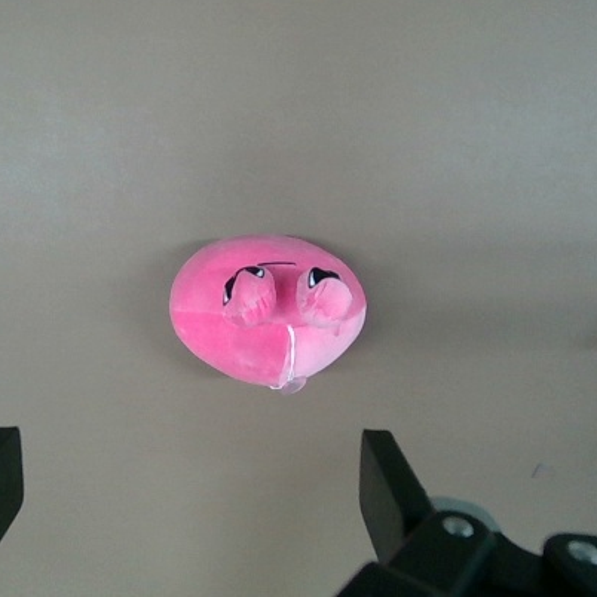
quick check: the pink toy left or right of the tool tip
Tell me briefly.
The pink toy? right.

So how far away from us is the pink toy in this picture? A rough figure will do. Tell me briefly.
Somewhere near 18 inches.

